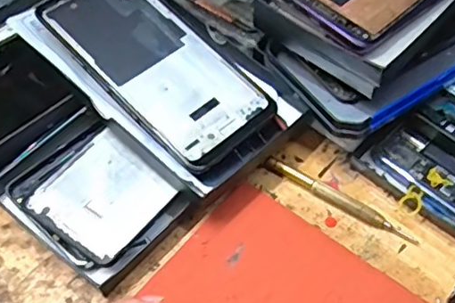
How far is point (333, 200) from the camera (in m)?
0.36
